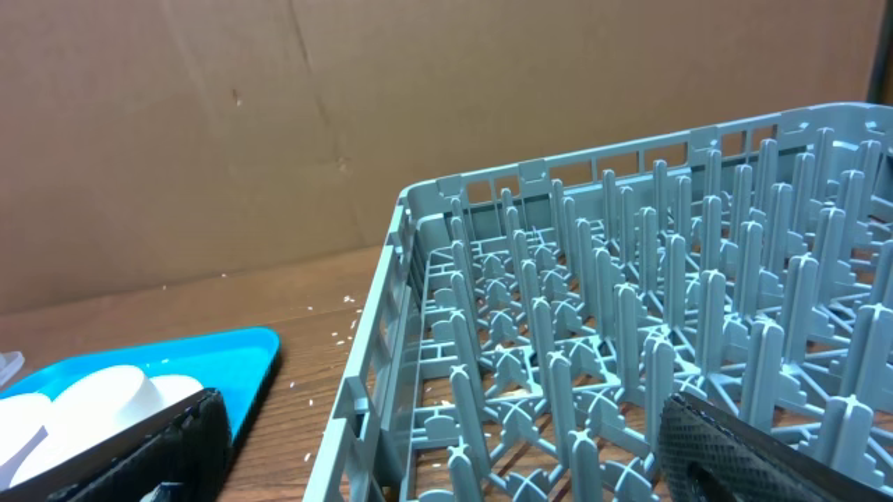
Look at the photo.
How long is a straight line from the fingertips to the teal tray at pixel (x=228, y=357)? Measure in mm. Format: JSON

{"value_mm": 430}

